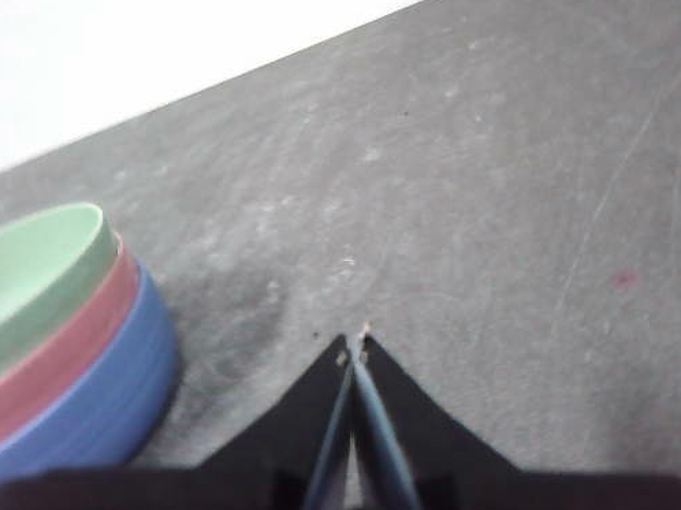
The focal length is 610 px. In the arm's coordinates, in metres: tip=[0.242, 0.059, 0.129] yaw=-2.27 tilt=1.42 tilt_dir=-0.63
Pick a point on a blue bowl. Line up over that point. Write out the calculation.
Blue bowl: pixel (95, 424)
Spot straight below the gripper: below the image
Error right in the image ~ -0.159 m
Error up in the image ~ 0.093 m
Image right, in the arm's axes = (cos(yaw), sin(yaw)) = (cos(-2.27), sin(-2.27)) = (-0.644, -0.765)
Image up, in the arm's axes = (-sin(yaw), cos(yaw)) = (0.765, -0.644)
Move = error right * image right + error up * image up = -0.159 * (-0.644, -0.765) + 0.093 * (0.765, -0.644) = (0.174, 0.062) m
New position = tip + move = (0.242, 0.059) + (0.174, 0.062) = (0.416, 0.121) m
Distance to move = sqrt(0.174**2 + 0.062**2) = 0.185 m
Already lined up (within 0.02 m)? 0.185 >= 0.02, so no
